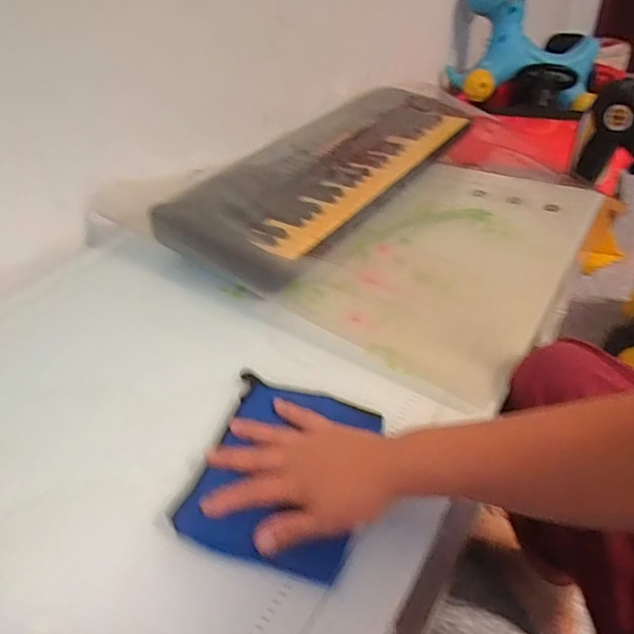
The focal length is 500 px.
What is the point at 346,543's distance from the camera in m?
0.411

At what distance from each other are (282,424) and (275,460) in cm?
5.1

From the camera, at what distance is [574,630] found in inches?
28.14

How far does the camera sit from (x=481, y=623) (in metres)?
0.767

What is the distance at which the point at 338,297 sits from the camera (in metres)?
0.666

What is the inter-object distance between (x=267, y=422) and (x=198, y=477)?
85 millimetres

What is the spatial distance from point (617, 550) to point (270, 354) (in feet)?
1.296

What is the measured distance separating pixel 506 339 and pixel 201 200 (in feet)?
1.554

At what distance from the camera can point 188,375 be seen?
0.609 meters

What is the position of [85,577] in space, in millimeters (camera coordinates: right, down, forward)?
(-193, 218, 420)

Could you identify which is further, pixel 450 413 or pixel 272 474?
pixel 450 413

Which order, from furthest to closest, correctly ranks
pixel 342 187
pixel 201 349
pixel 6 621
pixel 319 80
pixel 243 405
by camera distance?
pixel 319 80, pixel 342 187, pixel 201 349, pixel 243 405, pixel 6 621

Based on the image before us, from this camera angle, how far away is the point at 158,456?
0.523 meters

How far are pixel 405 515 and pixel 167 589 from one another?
7.92 inches

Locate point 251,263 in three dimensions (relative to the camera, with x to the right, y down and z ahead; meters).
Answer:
(-0.090, -0.075, 0.696)

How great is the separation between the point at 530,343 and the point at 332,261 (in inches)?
10.85

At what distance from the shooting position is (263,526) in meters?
0.421

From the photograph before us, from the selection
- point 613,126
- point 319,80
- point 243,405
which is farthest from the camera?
point 319,80

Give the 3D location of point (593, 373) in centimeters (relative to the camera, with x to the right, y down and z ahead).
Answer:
(27.3, 5.6, 49.6)

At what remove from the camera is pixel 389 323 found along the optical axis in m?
0.644

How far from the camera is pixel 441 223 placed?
0.817 m

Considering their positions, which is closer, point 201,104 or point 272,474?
point 272,474

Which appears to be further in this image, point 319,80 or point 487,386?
point 319,80
